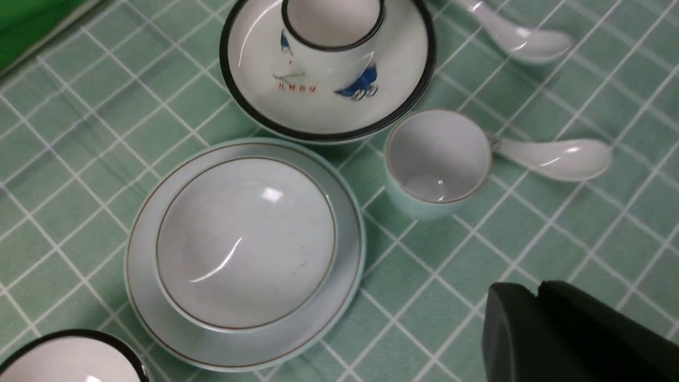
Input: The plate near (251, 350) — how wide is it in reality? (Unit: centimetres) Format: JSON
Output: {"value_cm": 18.2}
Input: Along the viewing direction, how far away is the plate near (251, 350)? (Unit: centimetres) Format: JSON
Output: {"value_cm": 34.4}
